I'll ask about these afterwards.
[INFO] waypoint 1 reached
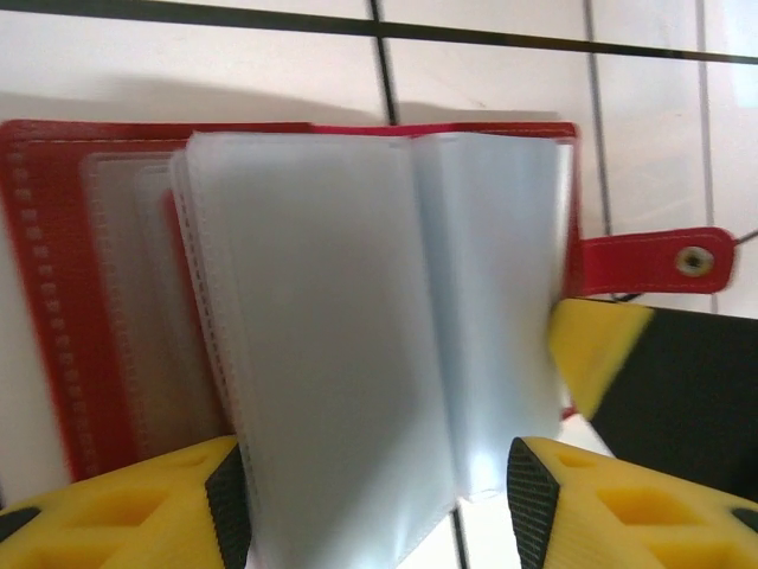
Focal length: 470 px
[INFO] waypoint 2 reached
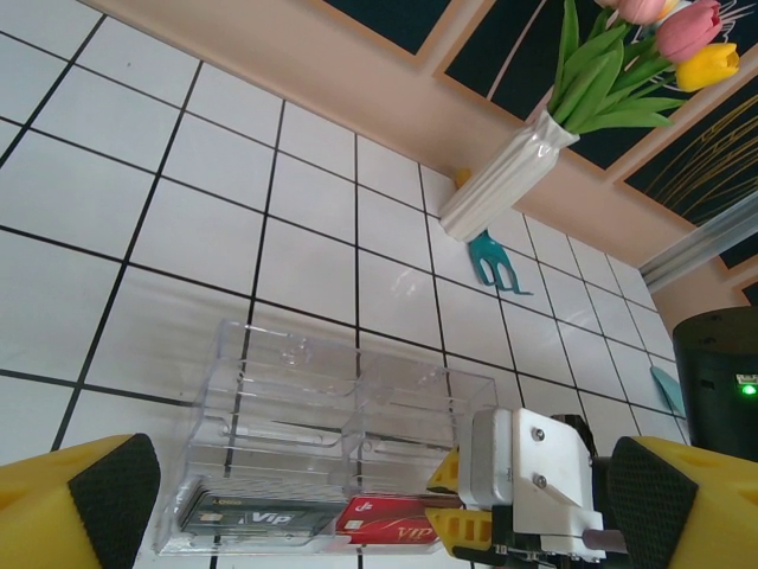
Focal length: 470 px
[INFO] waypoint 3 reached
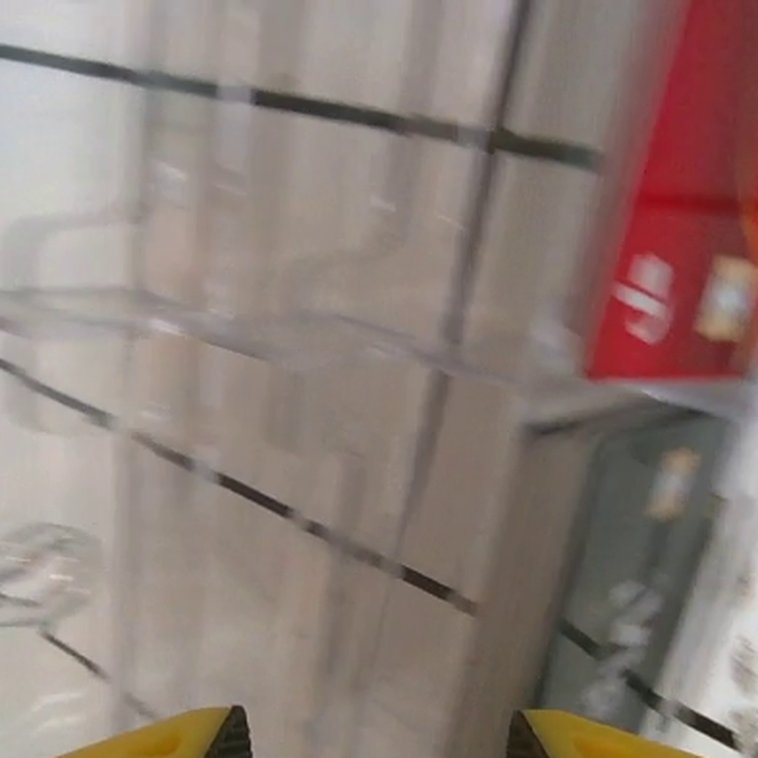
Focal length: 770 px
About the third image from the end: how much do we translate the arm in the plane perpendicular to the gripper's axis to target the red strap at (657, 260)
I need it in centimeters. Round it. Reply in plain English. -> Slide 9 cm right and 1 cm up.
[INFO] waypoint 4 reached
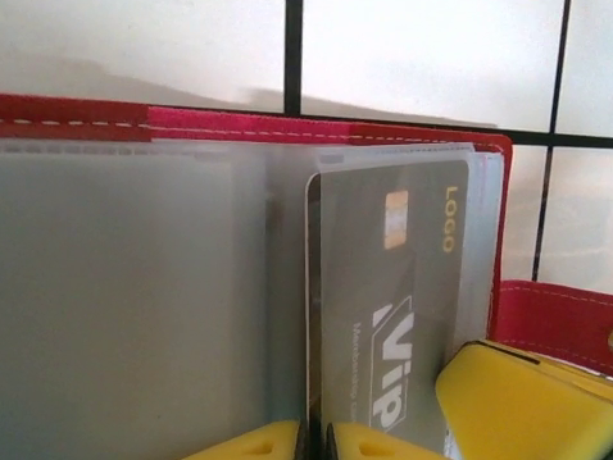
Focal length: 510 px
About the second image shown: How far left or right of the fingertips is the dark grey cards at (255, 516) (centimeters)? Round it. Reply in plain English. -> Best guess: 7 cm left.
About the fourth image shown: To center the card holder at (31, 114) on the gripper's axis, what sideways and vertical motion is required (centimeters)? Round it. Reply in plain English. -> That's 4 cm left and 6 cm up.
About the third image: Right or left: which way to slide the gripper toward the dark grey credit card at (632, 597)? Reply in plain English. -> For the dark grey credit card at (632, 597), it's right.
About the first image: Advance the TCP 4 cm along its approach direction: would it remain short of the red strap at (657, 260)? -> yes
